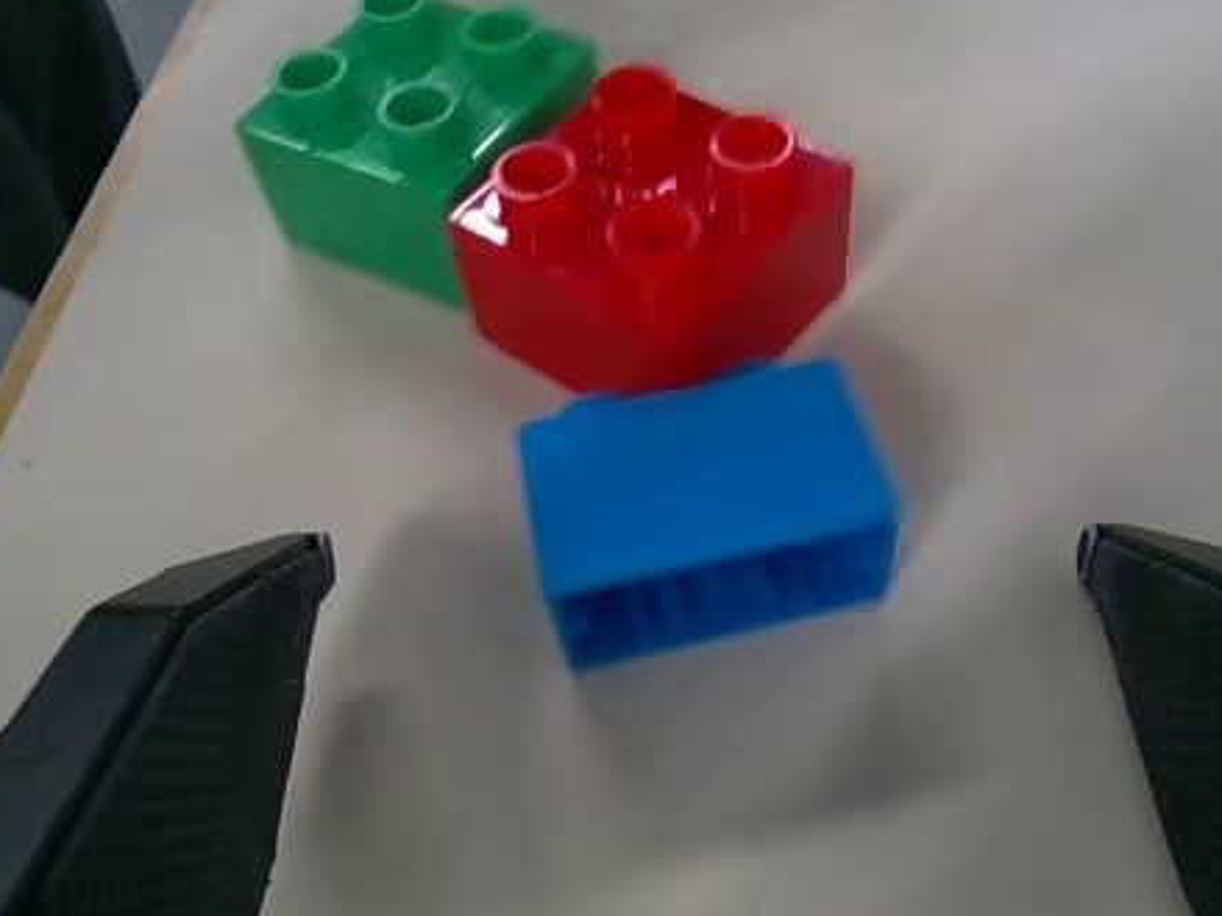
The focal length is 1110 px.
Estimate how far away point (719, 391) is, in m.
0.10
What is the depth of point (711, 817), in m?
0.10
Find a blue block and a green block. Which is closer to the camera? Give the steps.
Blue block: at (705, 510), depth ≈ 9.5 cm
Green block: at (405, 123), depth ≈ 12.2 cm
Compare the depths: 9.5 < 12.2
Closer to the camera: blue block
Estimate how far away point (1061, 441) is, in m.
0.11
